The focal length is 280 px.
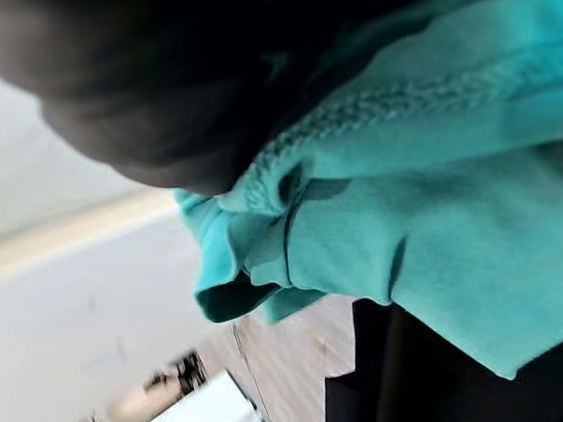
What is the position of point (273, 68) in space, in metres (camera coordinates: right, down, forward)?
(-0.002, -0.042, 0.083)

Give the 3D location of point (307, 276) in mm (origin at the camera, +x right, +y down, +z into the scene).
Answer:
(9, 22, 94)

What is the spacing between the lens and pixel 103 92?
0.065 metres

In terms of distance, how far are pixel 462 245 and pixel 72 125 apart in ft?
0.357

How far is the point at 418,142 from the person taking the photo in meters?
0.069

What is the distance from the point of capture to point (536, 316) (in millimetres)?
78

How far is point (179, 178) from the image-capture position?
90mm

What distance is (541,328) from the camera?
0.080 meters

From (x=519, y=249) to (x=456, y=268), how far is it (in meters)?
0.015

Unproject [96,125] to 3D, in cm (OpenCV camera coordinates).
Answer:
(-4.8, -2.2, 7.3)

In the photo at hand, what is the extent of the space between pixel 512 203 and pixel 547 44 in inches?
1.36

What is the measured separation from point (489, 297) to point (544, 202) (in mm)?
30

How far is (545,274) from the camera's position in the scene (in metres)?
0.072

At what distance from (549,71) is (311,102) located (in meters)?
0.050

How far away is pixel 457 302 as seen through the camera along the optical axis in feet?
0.272

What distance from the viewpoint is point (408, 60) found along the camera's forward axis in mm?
67

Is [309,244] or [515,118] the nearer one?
[515,118]

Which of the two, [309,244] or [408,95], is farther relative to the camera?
[309,244]

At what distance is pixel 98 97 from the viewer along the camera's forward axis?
0.216 feet

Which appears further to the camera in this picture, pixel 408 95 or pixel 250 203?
pixel 250 203
